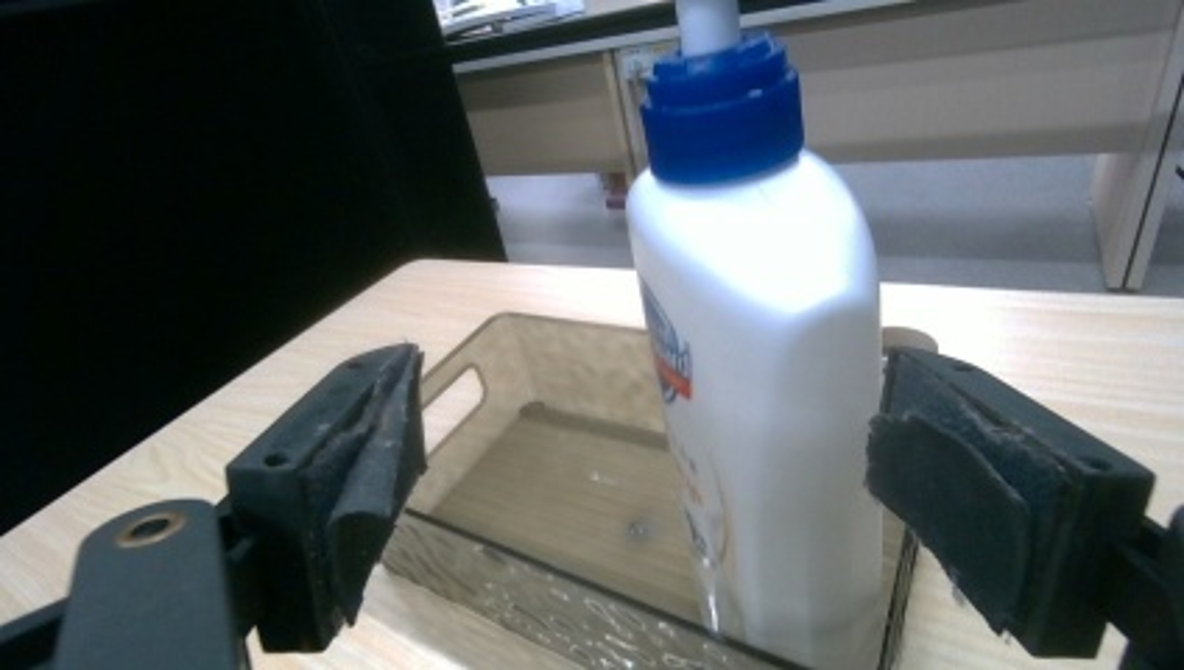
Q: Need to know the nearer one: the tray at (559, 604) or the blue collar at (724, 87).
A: The blue collar
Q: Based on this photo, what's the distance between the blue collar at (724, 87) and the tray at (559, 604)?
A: Roughly 19.5 centimeters
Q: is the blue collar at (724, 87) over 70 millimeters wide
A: No
